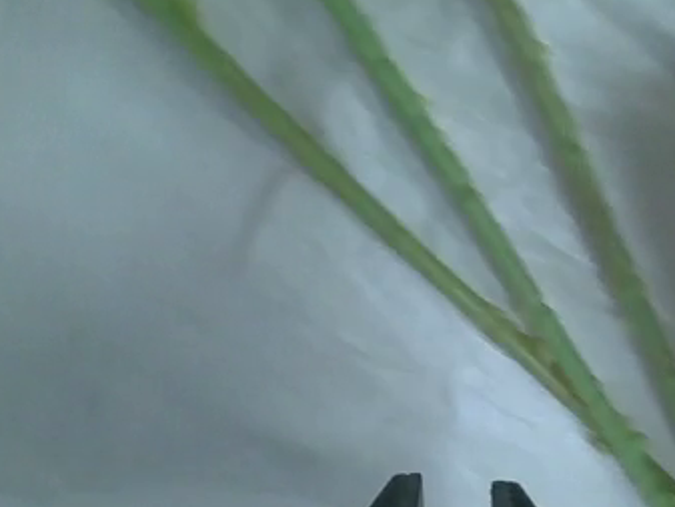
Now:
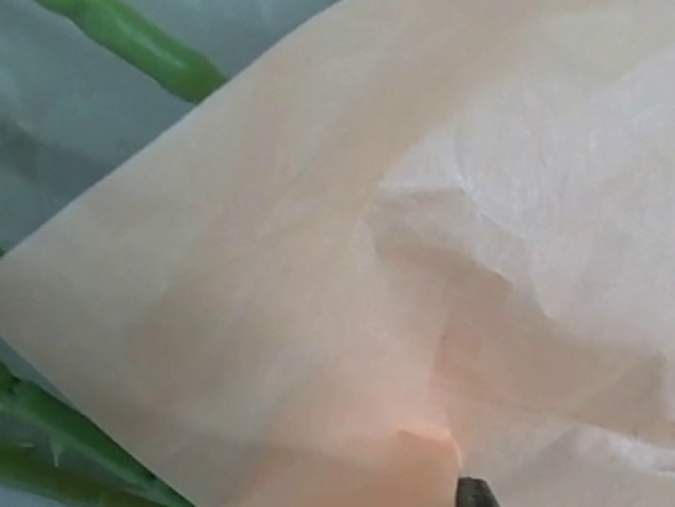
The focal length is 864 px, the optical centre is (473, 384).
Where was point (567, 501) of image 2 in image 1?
out of view
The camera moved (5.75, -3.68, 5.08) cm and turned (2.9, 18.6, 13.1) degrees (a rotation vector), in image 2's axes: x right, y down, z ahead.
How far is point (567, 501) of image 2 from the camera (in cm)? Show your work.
Same point in image 1: out of view, so can't triangulate
Estimated depth ≈ 15.6 cm
